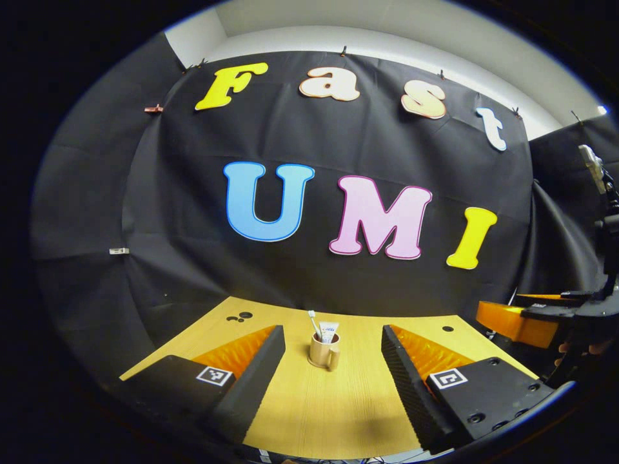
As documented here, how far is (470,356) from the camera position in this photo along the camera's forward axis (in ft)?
1.263

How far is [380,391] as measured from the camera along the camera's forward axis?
0.341 meters

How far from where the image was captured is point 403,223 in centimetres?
69.5

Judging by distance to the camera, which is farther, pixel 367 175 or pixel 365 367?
pixel 367 175

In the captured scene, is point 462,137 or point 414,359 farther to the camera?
point 462,137

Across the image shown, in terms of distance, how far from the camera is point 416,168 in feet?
2.135

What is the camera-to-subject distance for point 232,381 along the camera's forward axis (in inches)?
2.66

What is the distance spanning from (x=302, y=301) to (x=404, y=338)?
2.408 feet

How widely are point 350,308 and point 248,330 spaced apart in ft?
1.381

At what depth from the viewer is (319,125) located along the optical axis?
658 mm

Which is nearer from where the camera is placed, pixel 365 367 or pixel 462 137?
pixel 365 367

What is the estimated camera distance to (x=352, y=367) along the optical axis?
0.456m

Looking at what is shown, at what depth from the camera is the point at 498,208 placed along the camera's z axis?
0.613 metres

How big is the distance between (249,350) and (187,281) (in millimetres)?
838

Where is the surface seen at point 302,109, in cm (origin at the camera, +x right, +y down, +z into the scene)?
(-4.4, -52.1, 64.9)

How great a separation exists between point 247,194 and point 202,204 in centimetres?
20.6

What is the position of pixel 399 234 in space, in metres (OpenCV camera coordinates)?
(0.327, 0.008, 0.702)

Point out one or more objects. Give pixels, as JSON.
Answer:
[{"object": "worktop", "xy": [338, 413]}]
